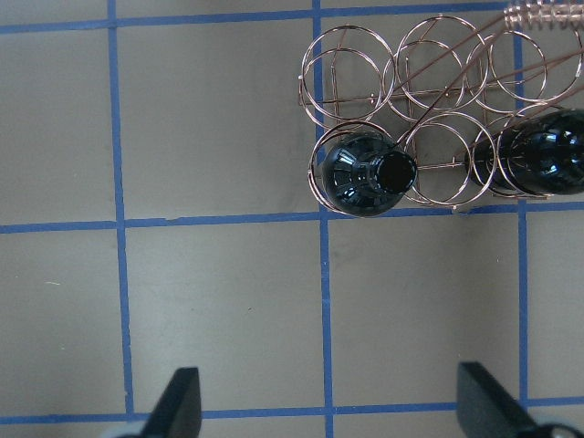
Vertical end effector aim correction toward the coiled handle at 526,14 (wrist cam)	Up
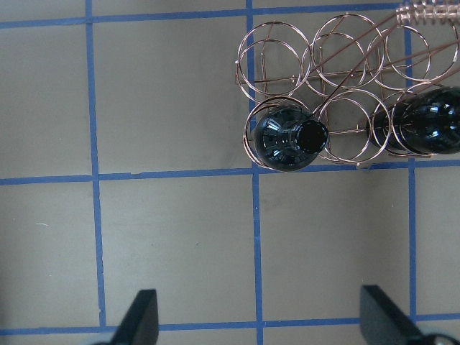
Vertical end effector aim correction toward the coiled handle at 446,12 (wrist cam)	Up
